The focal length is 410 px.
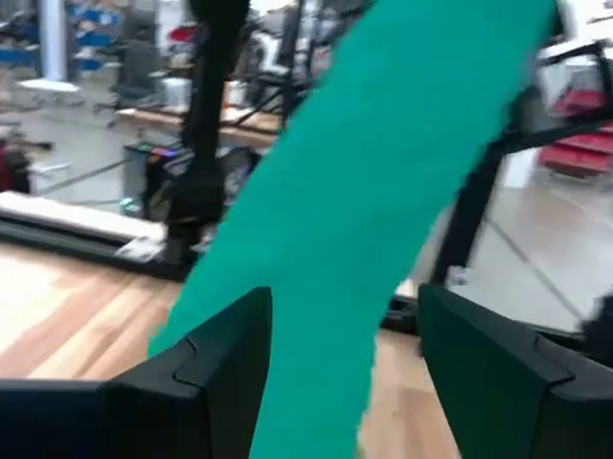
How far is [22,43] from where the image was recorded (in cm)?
360.5

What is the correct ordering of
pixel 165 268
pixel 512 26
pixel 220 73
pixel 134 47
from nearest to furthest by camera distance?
pixel 512 26, pixel 220 73, pixel 165 268, pixel 134 47

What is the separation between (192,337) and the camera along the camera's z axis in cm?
7.5

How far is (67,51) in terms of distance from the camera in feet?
9.820

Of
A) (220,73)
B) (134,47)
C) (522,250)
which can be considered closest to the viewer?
(220,73)

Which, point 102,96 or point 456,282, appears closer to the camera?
point 456,282

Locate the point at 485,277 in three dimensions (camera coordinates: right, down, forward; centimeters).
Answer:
(113.7, 30.4, 262.1)

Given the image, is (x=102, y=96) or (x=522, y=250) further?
(x=102, y=96)

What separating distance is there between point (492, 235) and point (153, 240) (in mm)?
3321

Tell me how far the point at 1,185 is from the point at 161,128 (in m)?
1.064

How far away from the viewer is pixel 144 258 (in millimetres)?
584

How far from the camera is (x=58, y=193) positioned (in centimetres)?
280.0

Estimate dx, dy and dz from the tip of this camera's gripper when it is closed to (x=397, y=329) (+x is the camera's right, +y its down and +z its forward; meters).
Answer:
(0.115, 0.117, 0.454)

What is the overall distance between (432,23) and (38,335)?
0.467m

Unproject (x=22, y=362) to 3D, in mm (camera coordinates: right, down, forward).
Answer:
(-273, 128, 390)

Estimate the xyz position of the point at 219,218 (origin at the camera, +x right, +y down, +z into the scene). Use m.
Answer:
(-0.120, -0.015, 0.565)

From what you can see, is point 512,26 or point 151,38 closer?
point 512,26

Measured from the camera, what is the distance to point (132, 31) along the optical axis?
4.577 metres

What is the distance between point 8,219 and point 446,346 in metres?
0.736

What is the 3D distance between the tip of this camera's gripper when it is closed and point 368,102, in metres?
0.081

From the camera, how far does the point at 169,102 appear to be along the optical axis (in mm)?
2239

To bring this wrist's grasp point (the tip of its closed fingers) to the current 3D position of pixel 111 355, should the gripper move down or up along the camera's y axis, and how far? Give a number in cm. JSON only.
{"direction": "down", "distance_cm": 11.0}

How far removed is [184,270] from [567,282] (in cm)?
292.3

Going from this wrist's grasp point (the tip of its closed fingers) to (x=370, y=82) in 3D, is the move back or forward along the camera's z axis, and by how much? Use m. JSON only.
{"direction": "forward", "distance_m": 0.043}

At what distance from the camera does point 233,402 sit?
7.1 centimetres

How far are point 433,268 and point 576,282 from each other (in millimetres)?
2827

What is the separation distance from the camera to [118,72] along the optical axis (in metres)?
4.671
